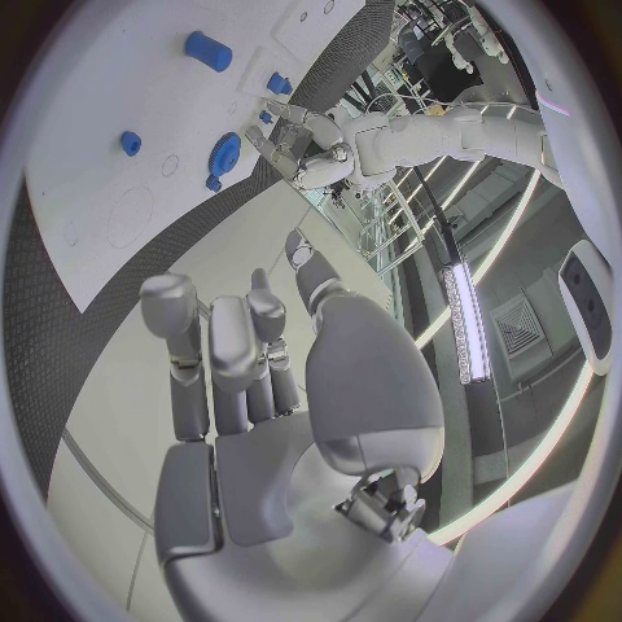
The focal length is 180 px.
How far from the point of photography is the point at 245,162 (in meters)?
0.31

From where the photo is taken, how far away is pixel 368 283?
4.056 feet

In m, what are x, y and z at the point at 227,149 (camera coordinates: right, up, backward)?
(-0.114, 0.191, -0.204)

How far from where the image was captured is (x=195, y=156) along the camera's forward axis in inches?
6.66

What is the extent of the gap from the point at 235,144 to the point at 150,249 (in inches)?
7.22

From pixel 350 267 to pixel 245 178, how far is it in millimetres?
935

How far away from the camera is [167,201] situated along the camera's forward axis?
0.586 feet

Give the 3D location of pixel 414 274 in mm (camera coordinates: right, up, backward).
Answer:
(1651, 432, -2306)

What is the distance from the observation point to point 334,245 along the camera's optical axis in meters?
1.14

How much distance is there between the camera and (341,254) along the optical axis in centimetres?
115.2

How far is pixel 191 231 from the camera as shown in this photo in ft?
0.99

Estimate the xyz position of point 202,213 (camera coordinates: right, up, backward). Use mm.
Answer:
(-205, 157, -299)

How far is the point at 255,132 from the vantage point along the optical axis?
8.91 inches

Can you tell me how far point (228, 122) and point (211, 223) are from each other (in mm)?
243

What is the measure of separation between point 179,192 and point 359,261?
1.17m

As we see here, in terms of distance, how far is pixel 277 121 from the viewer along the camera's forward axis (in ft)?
0.91
